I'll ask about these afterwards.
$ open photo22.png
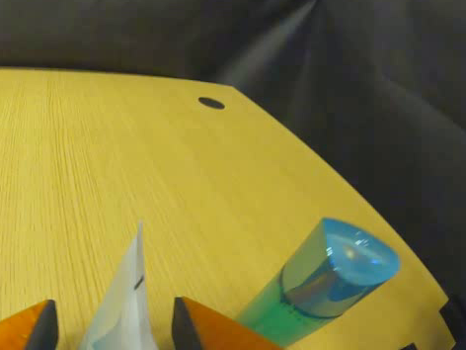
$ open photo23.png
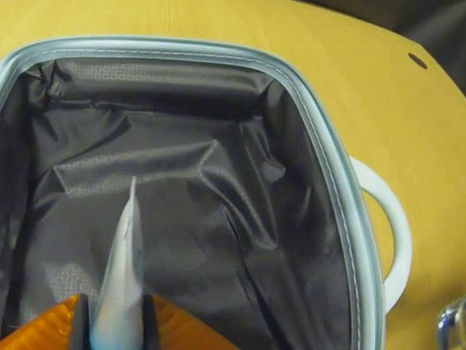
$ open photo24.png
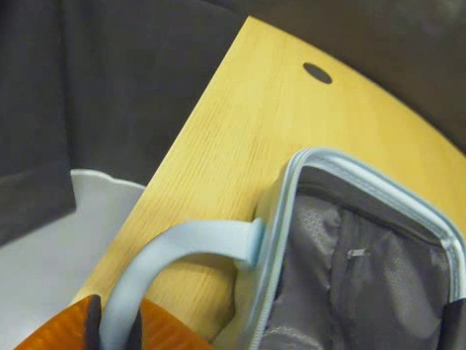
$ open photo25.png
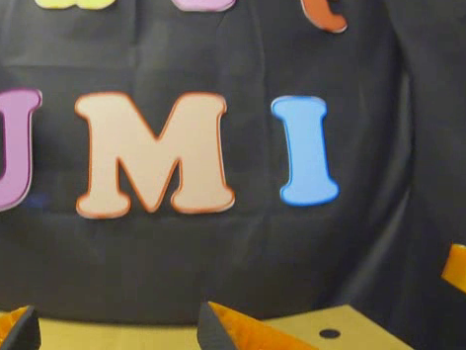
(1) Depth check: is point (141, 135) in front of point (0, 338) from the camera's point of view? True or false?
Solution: False
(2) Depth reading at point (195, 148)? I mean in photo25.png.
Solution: About 0.692 meters
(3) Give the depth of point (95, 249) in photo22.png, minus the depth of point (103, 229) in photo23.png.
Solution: 0.031 meters
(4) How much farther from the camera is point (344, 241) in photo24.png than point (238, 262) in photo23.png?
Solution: 0.033 meters
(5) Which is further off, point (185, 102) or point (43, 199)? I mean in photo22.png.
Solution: Point (185, 102)
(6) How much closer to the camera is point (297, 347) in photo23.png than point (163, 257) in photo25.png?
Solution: 0.500 meters
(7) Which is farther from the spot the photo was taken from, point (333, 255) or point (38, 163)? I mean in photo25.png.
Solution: Point (333, 255)
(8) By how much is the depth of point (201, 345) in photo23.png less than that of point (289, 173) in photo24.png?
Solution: 0.105 meters
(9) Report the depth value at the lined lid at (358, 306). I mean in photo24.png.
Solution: About 0.215 meters
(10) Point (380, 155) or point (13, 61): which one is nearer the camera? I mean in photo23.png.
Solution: Point (13, 61)
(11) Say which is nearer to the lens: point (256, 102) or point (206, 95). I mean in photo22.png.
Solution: Point (206, 95)
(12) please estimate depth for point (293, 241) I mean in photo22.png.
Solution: About 0.339 meters
